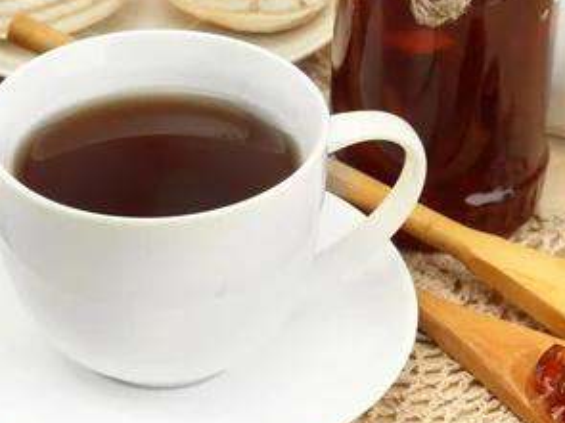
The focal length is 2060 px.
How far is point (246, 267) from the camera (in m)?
0.566
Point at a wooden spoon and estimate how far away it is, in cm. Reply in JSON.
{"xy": [525, 272], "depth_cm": 64.3}
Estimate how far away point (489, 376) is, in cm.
61.5
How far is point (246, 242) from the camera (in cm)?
56.0
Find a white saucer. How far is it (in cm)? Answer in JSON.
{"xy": [142, 422], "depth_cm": 58.4}
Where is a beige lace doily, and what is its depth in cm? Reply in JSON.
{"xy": [443, 400], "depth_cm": 61.5}
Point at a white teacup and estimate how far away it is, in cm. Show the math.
Location: (188, 257)
Endpoints: (0, 238), (422, 180)
Size in pixels = sqrt((422 - 0)**2 + (238 - 180)**2) = 426 px
Real size ~ 11.9 cm
Depth = focal length * real size / size in pixels = 2060 * 11.9 / 426 = 57.5 cm
